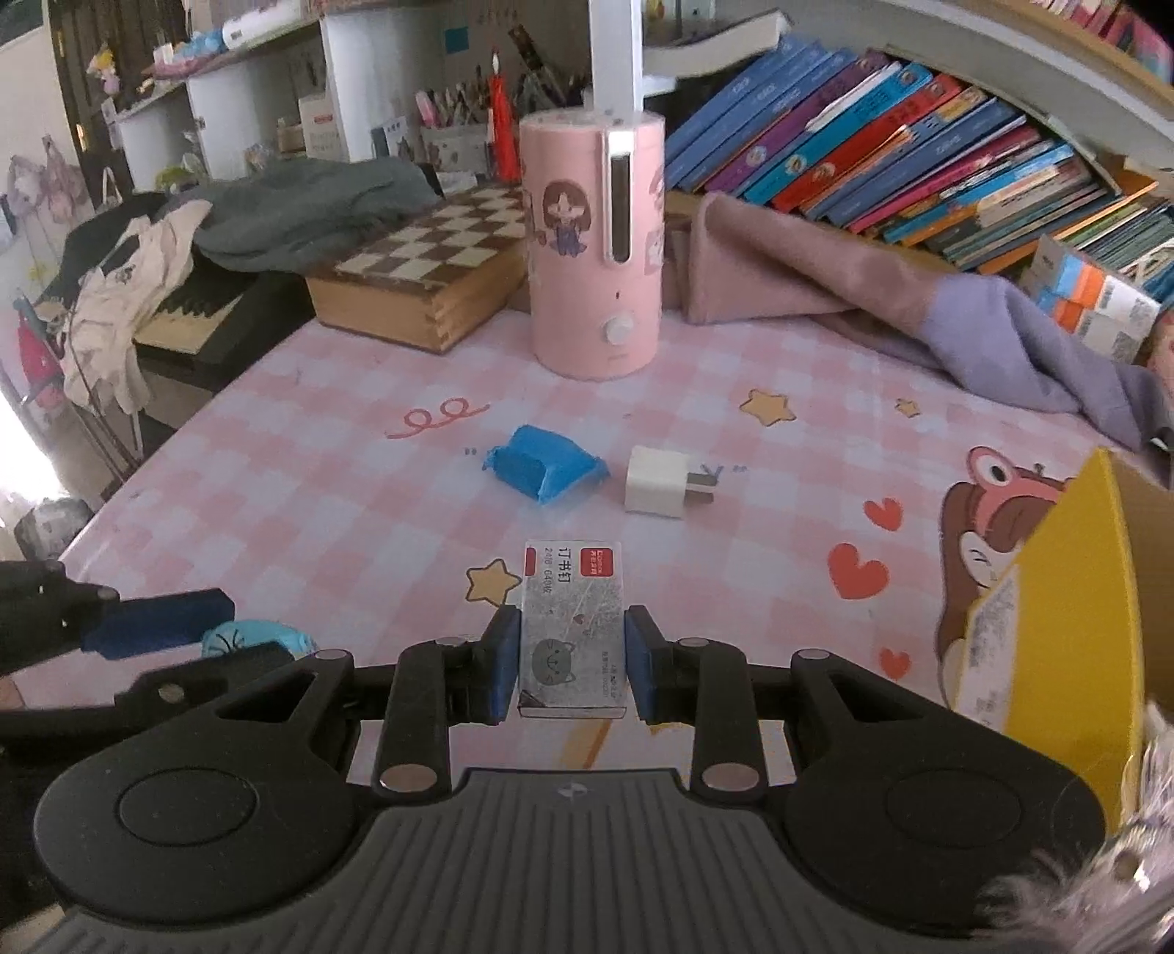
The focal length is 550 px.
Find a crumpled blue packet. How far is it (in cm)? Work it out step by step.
Position in the image: (547, 470)
Endpoints: (527, 495), (565, 437)
Size in the image = sqrt((565 - 527)^2 + (495 - 437)^2) = 69 px
Physical size: about 3.6 cm
Distance = focal length * physical size / size in the image = 550 * 3.6 / 69 = 28.7 cm
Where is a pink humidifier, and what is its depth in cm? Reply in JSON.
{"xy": [594, 249], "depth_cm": 28.4}
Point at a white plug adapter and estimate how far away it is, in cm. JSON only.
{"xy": [660, 483], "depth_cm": 25.9}
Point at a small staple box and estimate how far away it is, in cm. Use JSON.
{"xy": [573, 630], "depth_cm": 14.0}
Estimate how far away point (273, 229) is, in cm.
45.6
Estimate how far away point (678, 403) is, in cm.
33.5
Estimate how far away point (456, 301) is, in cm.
37.2
